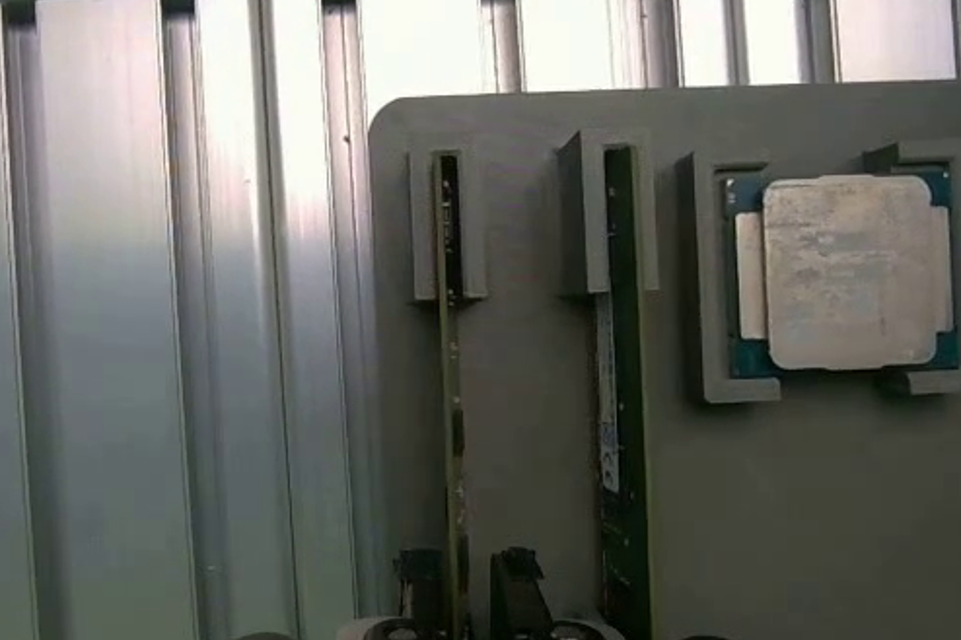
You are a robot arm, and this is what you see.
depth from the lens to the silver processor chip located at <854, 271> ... 6.6 inches
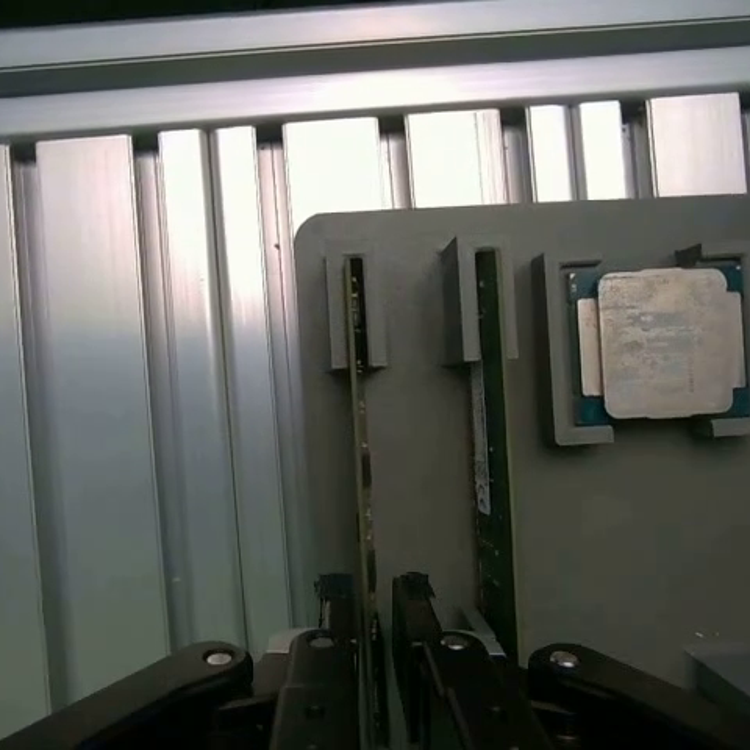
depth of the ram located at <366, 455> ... 7.2 inches
